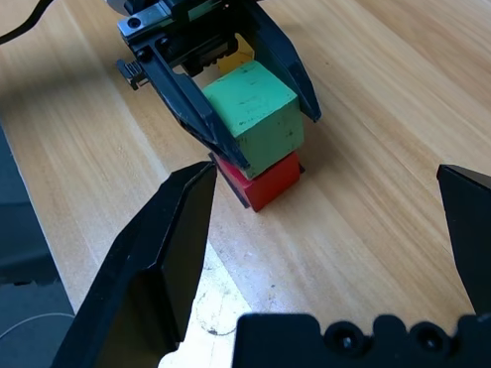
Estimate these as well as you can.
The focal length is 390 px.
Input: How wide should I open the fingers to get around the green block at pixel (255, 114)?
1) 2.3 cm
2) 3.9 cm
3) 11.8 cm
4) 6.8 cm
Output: 2
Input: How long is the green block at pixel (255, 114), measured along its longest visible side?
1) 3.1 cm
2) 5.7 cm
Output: 2
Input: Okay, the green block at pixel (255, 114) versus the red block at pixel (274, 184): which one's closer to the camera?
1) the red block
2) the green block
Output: 2
